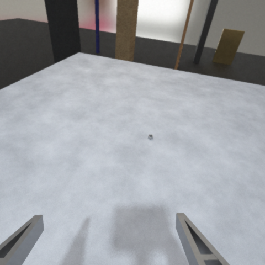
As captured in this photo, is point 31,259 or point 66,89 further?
point 66,89

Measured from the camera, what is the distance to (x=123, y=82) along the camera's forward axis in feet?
1.80

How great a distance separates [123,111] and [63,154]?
17.6 centimetres

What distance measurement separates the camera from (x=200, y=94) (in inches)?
20.97

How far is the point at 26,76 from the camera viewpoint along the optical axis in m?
2.07

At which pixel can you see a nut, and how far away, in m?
(150, 137), 0.346 m

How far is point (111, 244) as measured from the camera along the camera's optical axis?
7.89 inches

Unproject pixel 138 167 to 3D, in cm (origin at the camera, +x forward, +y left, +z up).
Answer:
(29.2, -1.0, -5.5)

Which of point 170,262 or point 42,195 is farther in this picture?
point 42,195

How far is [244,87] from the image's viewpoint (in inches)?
23.99

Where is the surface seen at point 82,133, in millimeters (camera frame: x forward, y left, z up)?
(345, 96, -1)

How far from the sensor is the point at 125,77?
1.904 ft

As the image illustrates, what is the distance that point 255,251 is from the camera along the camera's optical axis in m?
0.21

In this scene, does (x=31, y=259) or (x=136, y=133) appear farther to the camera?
(x=136, y=133)

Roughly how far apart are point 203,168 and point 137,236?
0.515 feet

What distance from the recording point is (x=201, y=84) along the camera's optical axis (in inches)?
23.41

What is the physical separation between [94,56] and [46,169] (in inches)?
22.92

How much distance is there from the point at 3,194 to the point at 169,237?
215 millimetres
